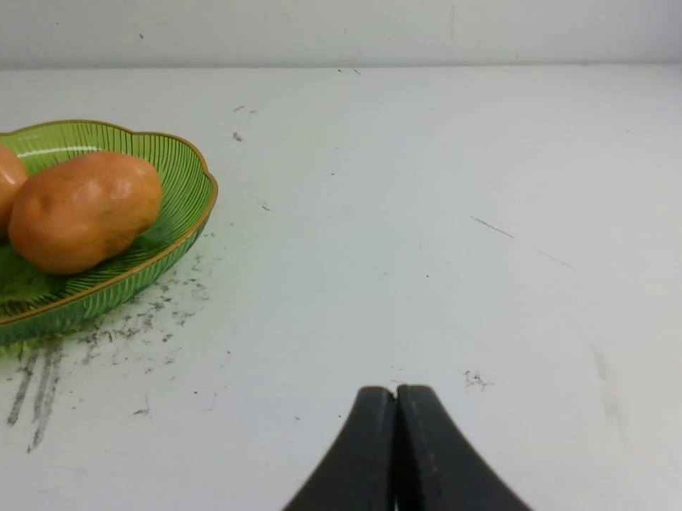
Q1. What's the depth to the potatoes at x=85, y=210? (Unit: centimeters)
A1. Around 37.9 centimetres.

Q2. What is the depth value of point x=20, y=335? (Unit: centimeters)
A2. Estimated at 33.2 centimetres.

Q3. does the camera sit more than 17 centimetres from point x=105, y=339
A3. Yes

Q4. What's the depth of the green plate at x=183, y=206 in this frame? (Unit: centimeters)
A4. Its depth is about 43.7 centimetres.

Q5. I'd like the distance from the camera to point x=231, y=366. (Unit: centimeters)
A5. I'd estimate 33.6 centimetres.

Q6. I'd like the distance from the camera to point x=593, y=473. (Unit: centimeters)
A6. I'd estimate 27.0 centimetres.

